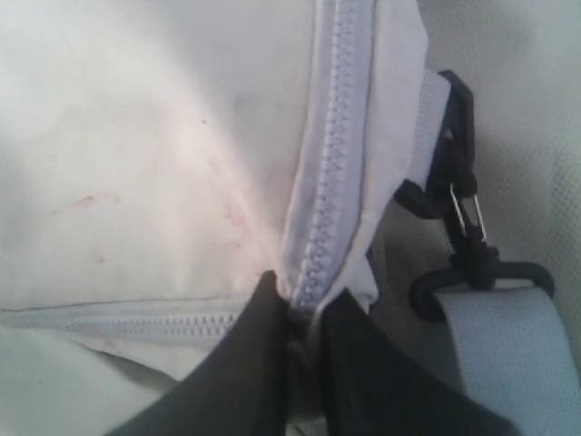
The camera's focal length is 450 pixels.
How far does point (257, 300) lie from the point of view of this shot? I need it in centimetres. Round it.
It's roughly 9 centimetres from the lens.
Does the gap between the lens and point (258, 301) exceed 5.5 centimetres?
yes
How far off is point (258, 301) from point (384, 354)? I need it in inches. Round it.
About 1 inch, straight-line.
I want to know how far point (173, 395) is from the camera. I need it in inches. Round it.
2 inches or so.
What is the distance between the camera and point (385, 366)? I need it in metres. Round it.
Around 0.06 metres.
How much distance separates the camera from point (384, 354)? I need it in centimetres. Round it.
Its depth is about 7 centimetres.
